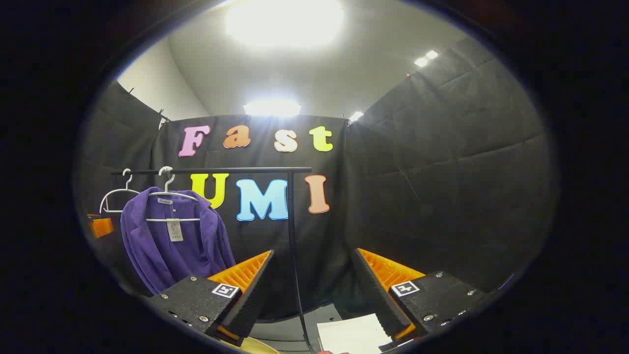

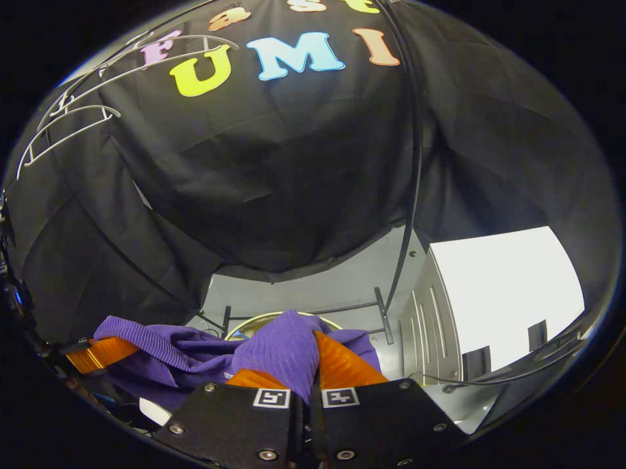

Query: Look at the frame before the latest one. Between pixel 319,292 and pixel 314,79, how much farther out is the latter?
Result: 43.6 in
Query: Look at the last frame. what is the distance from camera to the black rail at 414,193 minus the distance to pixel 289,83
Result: -9.5 in
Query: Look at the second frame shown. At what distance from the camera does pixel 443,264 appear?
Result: 14.9 in
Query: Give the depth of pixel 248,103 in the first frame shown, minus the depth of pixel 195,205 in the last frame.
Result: 73.1 in
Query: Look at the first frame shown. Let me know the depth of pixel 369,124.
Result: 41.6 in
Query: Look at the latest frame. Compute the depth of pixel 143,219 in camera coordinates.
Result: 34.2 in
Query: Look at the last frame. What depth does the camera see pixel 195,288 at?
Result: 44.6 in
